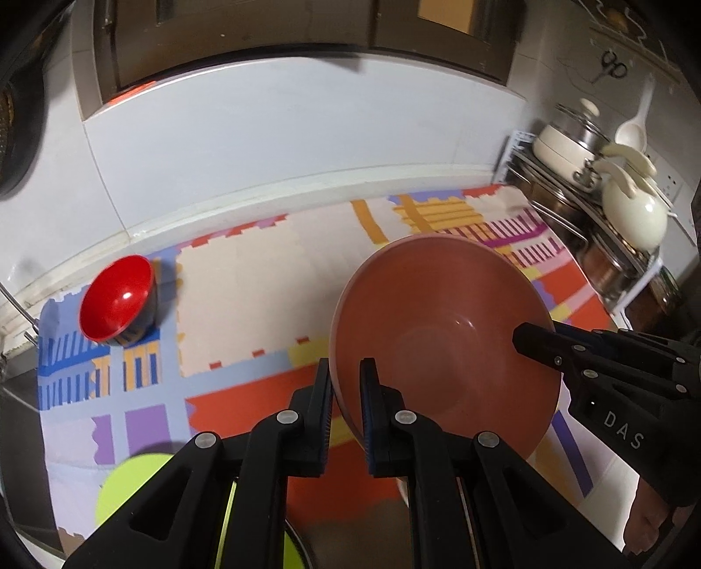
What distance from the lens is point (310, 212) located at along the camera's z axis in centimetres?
37.9

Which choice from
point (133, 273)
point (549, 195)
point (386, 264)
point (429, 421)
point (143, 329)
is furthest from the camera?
point (549, 195)

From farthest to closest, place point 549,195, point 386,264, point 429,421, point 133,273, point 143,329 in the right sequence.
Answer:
1. point 549,195
2. point 133,273
3. point 143,329
4. point 386,264
5. point 429,421

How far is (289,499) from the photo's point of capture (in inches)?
6.94

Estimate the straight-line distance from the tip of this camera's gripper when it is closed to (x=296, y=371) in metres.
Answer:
0.13

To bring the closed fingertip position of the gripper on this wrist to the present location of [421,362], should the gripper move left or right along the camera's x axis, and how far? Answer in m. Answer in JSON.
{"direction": "right", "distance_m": 0.042}

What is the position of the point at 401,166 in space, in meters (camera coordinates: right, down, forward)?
(0.090, -0.220, 0.407)

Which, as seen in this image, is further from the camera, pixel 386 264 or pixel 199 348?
pixel 199 348

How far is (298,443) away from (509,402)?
117mm

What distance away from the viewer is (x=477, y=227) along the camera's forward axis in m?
0.41

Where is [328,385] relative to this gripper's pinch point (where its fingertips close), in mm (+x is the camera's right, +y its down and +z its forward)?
(-7, -3, -37)

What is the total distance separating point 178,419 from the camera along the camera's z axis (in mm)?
205

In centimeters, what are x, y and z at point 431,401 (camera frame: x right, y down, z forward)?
(4.7, 5.8, 13.7)

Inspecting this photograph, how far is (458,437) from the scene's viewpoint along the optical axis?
69 mm

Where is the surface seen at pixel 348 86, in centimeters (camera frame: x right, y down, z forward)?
(0.1, -27.1, 26.8)

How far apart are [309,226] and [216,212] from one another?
13.4cm

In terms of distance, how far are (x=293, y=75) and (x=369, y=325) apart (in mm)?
301

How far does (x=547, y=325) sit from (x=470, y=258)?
0.06 m

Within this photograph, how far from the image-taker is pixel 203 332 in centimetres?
26.4

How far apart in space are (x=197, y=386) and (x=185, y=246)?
205mm

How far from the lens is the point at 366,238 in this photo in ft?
1.20

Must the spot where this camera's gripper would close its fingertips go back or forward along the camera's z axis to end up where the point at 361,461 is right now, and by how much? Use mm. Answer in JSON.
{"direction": "forward", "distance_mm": 72}

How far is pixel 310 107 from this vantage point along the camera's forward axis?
27.6 centimetres

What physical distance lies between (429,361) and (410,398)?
0.080ft

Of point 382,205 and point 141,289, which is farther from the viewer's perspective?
point 382,205

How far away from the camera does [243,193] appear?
33.7 cm

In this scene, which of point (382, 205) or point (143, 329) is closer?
point (143, 329)
